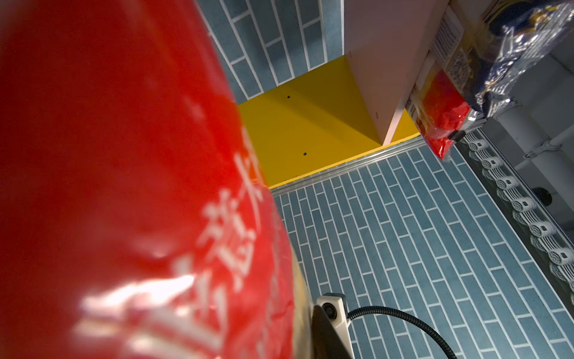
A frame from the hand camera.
* **the spot at pixel 312,111 distance from viewpoint:** 39 centimeters
* **depth to the spot at pixel 487,156:** 75 centimeters
* **the spot at pixel 357,164 distance from viewpoint:** 88 centimeters
* **line length the spot at pixel 487,156 to the spot at pixel 434,284:** 49 centimeters
* **Euclidean distance the spot at pixel 406,289 to the spot at pixel 289,226:** 47 centimeters
